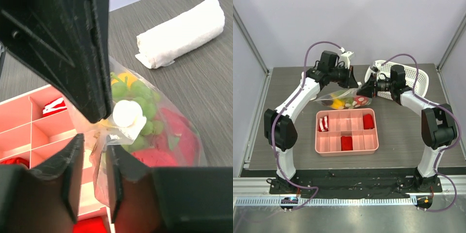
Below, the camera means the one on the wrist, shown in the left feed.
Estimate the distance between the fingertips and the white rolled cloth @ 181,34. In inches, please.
13.9 inches
